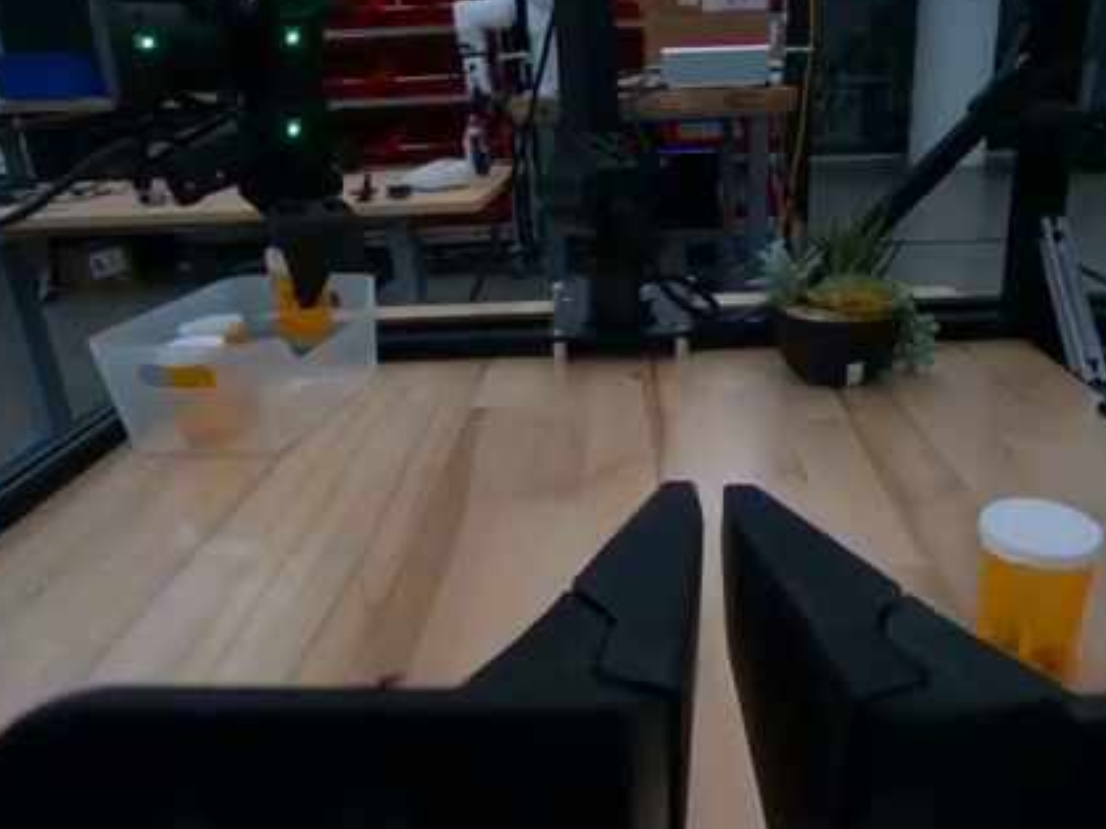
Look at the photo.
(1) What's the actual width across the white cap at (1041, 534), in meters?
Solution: 0.046 meters
